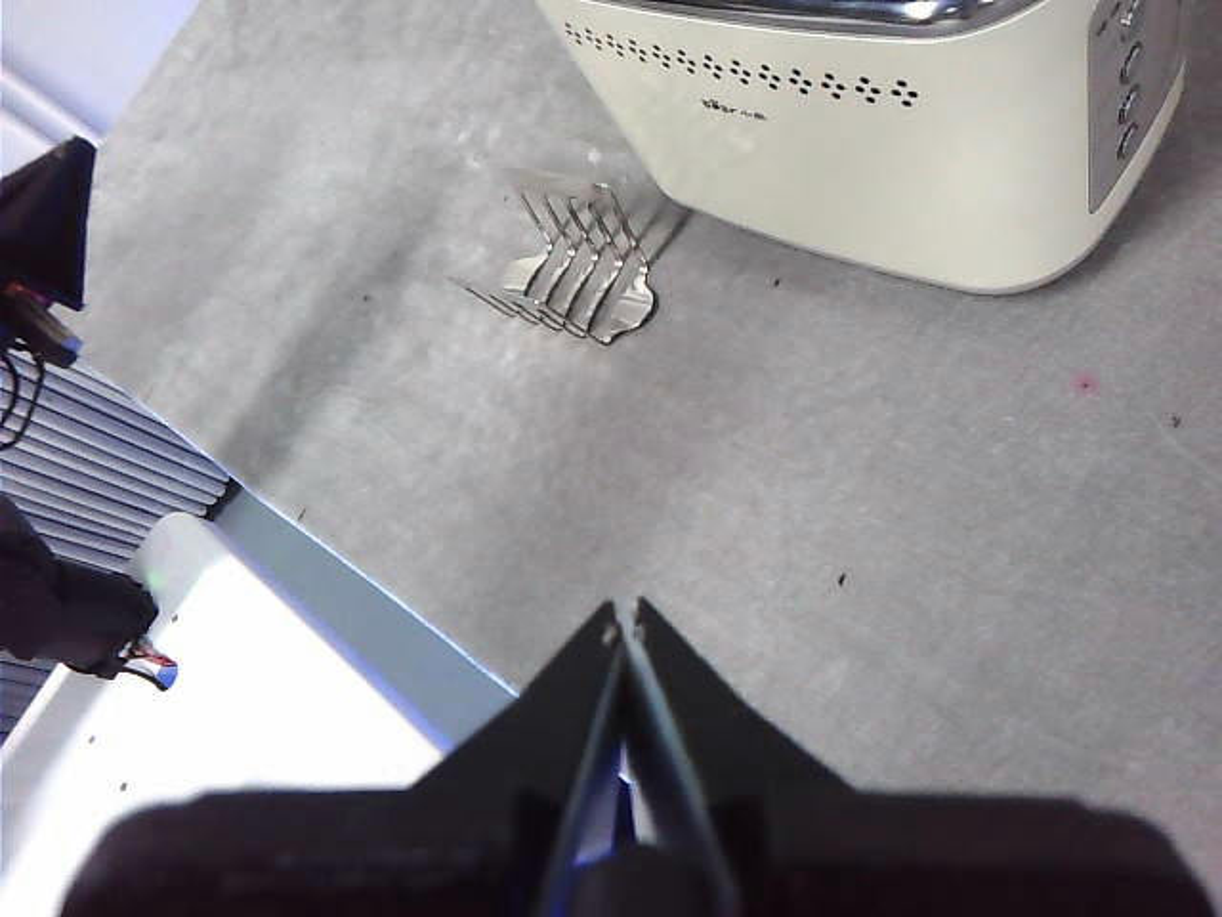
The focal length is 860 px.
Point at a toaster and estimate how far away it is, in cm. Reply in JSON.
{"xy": [898, 134], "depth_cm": 31.3}
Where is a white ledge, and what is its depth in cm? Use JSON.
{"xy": [251, 669], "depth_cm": 53.5}
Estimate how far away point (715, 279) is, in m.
0.482
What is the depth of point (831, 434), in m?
0.418
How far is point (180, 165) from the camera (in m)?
0.791
